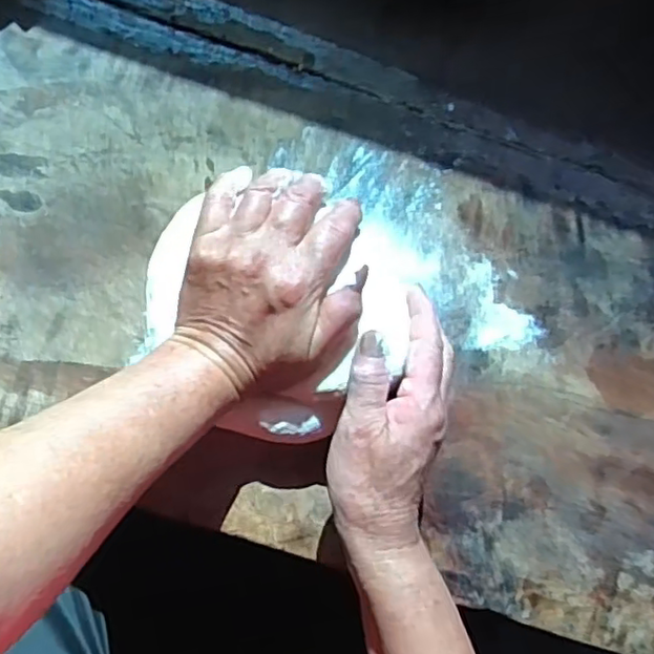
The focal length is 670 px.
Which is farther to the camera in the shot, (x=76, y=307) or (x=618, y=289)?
(x=618, y=289)

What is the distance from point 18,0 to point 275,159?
205 mm

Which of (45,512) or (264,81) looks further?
(264,81)

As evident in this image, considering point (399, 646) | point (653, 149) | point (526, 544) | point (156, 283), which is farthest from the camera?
point (653, 149)

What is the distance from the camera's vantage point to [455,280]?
0.47 meters

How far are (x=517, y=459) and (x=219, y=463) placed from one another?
7.74 inches

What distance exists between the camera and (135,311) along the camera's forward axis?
1.404ft

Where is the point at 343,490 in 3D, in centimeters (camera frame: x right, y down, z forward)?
(0.6, 8.6, 35.7)

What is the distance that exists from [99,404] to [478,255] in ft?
0.93

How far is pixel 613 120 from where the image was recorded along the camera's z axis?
547 mm

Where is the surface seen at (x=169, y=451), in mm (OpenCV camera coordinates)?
(-78, 61, 319)

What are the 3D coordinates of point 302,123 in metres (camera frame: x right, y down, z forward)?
(-0.020, -0.140, 0.464)

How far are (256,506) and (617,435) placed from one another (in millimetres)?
249

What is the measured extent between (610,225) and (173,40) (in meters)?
0.33

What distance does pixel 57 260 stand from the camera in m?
0.42

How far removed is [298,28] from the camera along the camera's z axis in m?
0.47

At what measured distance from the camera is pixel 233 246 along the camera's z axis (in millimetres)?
357

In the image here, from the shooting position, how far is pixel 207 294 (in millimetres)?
364

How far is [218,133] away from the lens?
453 millimetres

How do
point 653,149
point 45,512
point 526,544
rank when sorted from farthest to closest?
point 653,149, point 526,544, point 45,512

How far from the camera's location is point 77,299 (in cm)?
42.2

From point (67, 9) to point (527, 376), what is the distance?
1.311 ft

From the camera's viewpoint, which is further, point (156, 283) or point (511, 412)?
point (511, 412)
